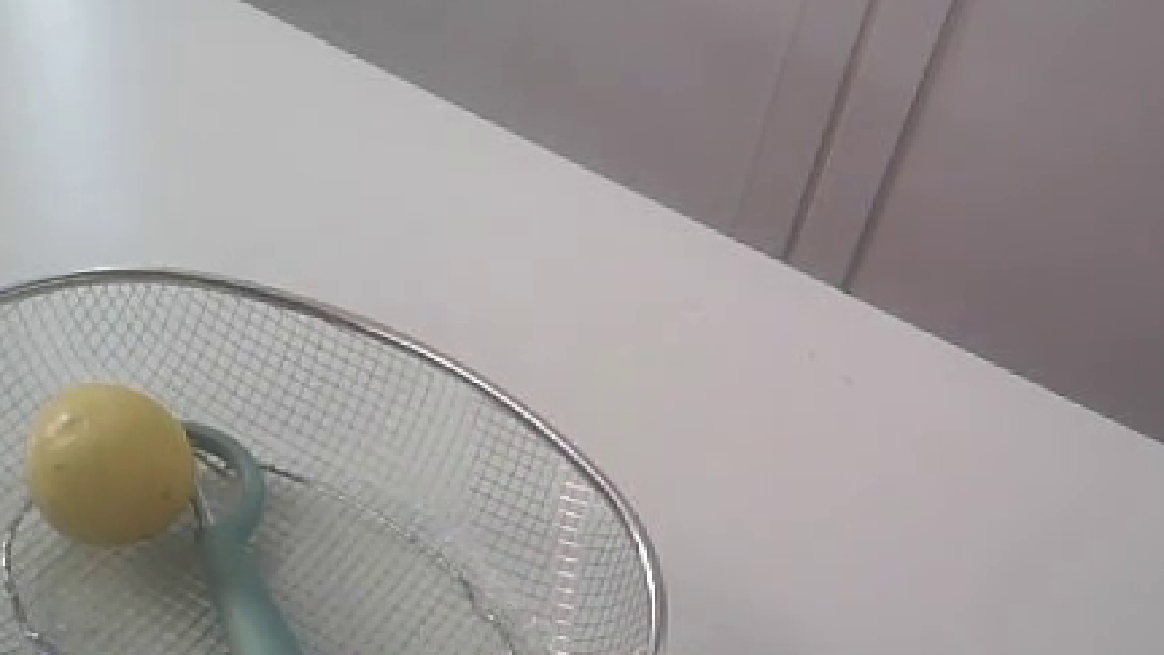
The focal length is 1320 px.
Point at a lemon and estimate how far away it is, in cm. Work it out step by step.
Pixel: (109, 473)
Edges: (110, 384), (110, 545)
Span in the image = 545 - 384 = 161 px
True span ≈ 6.0 cm
Depth = focal length * true span / span in the image = 1320 * 6.0 / 161 = 49.2 cm
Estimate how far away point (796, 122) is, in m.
1.237
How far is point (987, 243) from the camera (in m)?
1.229
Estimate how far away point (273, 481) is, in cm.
56.8
